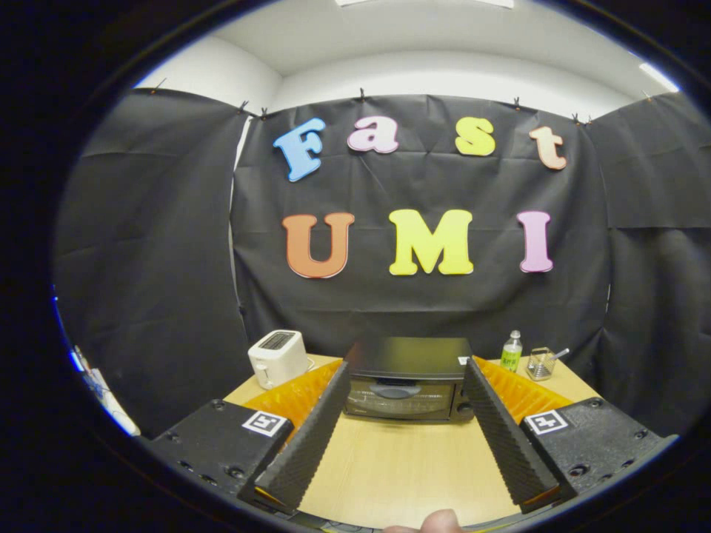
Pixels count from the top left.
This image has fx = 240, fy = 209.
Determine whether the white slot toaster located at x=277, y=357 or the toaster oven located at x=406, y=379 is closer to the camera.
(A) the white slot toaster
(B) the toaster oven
(B) the toaster oven
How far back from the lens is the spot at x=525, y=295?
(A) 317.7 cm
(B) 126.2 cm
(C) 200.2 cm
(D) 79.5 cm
(D) 79.5 cm
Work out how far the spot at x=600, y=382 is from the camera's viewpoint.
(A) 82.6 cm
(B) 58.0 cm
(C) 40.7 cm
(B) 58.0 cm
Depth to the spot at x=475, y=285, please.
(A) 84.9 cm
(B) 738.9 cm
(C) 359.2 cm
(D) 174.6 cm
(A) 84.9 cm
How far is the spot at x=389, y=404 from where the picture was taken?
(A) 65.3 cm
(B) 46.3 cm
(B) 46.3 cm
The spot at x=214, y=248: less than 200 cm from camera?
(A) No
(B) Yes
(B) Yes
